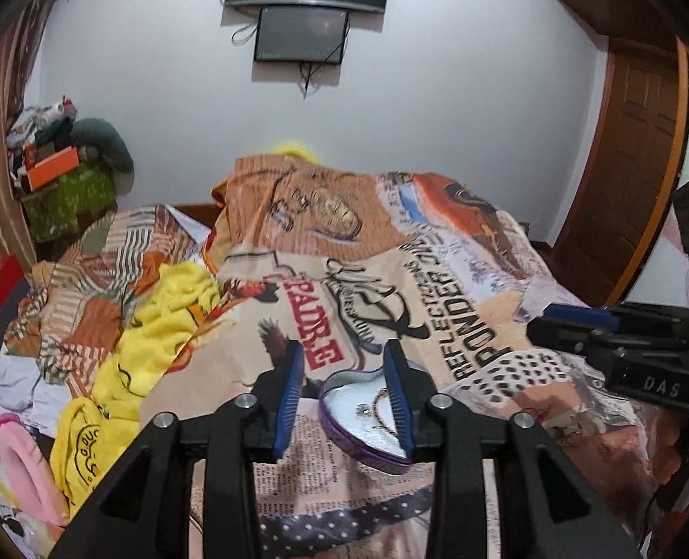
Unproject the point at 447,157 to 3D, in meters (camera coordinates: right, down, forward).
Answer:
(0.588, -0.696, 1.426)

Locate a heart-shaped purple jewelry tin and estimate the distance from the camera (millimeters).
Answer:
(367,422), 202 millimeters

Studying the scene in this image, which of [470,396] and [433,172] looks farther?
[433,172]

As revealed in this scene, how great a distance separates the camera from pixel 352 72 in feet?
3.537

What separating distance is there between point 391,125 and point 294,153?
518 millimetres

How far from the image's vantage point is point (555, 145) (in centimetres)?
139.7

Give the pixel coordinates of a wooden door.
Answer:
[632,176]

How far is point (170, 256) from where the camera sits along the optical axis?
2.349ft

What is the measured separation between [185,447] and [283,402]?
1.41 inches

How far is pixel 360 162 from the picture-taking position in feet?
4.557

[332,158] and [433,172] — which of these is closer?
[332,158]

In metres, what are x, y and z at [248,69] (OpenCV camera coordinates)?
(-0.452, -0.982, 0.986)

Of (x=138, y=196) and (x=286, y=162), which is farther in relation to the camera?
(x=138, y=196)

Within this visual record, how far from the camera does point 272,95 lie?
3.586 ft

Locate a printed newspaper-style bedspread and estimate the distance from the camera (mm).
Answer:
(435,281), 391 mm

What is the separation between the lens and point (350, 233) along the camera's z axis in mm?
590

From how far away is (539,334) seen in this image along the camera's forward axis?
13.6 centimetres

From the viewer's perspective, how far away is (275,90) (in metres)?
1.081

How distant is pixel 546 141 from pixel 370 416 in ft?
6.829

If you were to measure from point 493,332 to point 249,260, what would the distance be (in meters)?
0.387
